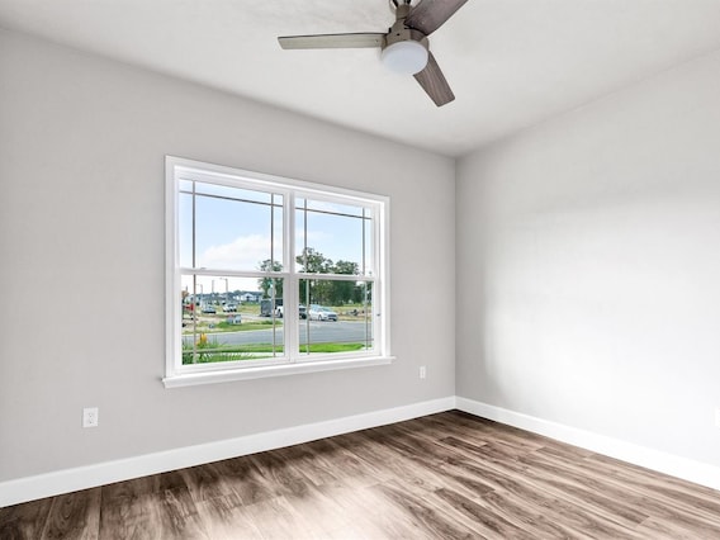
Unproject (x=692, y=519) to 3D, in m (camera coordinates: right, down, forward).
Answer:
(1.76, 1.32, 2.21)

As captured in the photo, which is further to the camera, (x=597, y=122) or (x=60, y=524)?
(x=597, y=122)

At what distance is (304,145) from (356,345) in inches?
71.8

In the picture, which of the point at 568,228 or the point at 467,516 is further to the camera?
the point at 568,228

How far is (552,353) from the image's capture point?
355cm

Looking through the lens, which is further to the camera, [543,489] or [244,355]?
[244,355]

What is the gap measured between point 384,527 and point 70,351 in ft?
6.82

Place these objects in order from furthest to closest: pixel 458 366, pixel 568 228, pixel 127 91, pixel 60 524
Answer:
1. pixel 458 366
2. pixel 568 228
3. pixel 127 91
4. pixel 60 524

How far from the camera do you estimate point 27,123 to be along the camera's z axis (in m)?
2.56

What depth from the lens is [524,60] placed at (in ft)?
8.93

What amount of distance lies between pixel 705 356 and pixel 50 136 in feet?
13.8

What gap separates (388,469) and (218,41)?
292cm

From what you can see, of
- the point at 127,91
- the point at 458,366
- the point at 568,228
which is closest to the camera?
the point at 127,91

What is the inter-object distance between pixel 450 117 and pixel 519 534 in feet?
9.77

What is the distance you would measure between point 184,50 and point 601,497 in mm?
3665

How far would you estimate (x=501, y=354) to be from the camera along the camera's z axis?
158 inches

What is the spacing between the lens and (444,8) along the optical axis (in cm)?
181

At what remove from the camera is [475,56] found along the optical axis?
2690mm

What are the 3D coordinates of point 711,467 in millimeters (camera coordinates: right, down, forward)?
(2153, 1206, 2559)

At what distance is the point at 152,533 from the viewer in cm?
218

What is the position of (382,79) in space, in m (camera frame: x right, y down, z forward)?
(0.16, -1.32, 2.98)

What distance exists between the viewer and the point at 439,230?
4.44 meters

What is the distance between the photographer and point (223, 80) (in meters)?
3.03
